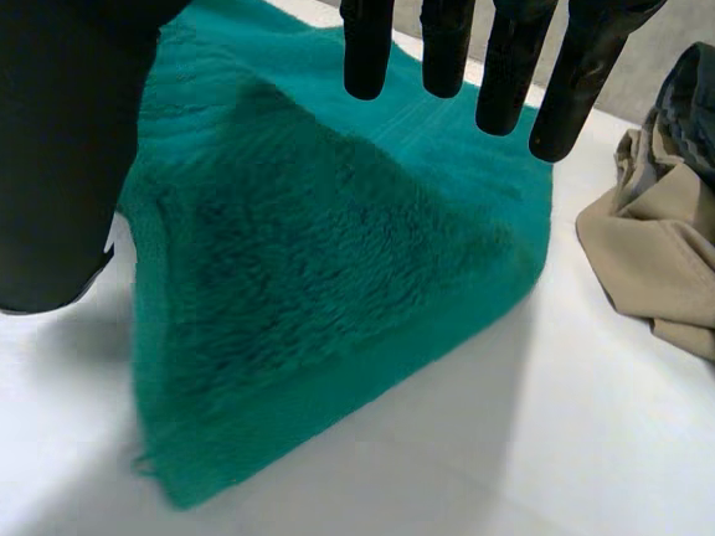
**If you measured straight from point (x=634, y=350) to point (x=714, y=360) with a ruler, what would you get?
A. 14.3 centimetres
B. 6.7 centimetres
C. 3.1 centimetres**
C

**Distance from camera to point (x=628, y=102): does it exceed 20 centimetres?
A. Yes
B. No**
A

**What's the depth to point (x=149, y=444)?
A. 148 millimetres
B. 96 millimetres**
B

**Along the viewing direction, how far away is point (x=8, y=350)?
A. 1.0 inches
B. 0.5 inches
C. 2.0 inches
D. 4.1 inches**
D

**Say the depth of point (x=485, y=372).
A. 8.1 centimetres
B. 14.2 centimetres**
B

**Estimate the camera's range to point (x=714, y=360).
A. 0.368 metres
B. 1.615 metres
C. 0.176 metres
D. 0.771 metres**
C

